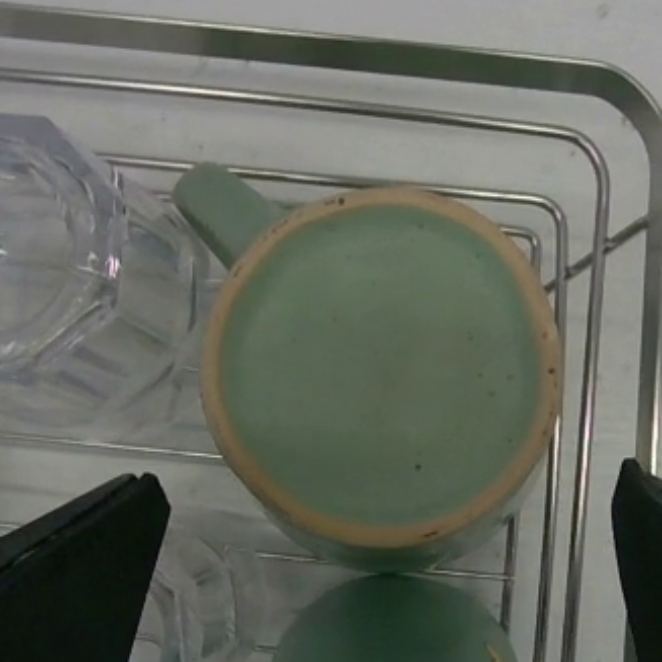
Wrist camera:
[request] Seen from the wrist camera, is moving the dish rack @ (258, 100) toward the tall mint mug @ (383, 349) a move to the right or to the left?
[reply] Right.
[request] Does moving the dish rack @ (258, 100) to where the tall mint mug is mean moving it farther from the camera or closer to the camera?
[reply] Closer.
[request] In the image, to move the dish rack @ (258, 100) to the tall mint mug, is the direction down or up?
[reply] Down.
